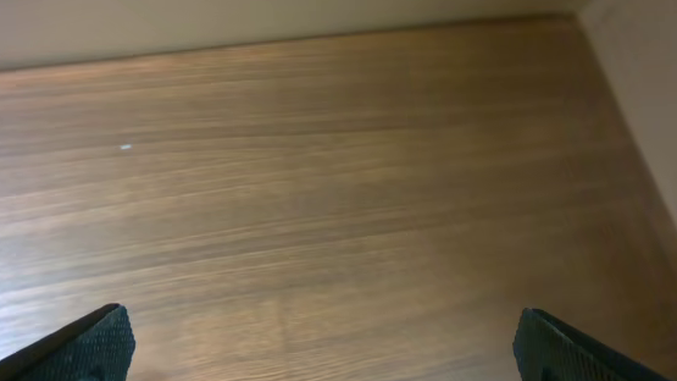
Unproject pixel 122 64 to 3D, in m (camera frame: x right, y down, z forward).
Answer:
(-0.240, -0.140, 0.425)

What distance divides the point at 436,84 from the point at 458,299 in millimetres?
256

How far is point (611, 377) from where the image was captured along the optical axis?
67 millimetres

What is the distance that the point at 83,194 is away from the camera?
381 mm

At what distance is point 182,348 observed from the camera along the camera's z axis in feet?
1.184

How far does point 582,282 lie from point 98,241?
51.5 centimetres

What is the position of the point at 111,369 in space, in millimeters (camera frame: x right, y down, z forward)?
(-50, 39, 86)

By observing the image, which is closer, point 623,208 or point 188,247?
point 188,247

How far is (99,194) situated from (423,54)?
0.407m

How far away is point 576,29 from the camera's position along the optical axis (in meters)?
0.561

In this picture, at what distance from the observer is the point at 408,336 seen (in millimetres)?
401

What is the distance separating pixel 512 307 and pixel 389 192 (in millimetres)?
179

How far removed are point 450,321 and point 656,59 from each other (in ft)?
1.324

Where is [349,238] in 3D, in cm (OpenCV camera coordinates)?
(1.1, 5.0, 41.8)

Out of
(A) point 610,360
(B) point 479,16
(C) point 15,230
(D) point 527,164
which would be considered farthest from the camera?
(B) point 479,16

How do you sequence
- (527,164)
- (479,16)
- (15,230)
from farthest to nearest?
(479,16)
(527,164)
(15,230)

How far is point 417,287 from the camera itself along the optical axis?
0.417 meters

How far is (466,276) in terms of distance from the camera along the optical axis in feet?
1.411

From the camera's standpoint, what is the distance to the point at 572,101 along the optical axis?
524mm

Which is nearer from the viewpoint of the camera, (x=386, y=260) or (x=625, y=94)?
(x=386, y=260)

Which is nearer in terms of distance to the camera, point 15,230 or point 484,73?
point 15,230

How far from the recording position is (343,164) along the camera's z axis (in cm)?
44.0

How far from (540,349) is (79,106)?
1.526ft
